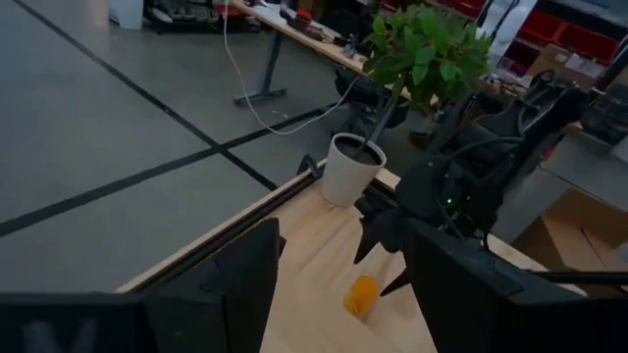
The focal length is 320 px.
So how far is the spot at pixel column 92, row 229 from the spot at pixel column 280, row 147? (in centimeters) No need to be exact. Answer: 143 centimeters
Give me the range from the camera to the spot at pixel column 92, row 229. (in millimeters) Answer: 1445 millimeters
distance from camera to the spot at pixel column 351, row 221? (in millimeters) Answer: 748 millimeters
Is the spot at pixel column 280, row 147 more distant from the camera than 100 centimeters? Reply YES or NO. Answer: YES
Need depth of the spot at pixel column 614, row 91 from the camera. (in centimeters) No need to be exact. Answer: 422 centimeters
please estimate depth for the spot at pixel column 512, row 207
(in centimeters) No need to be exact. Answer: 297 centimeters
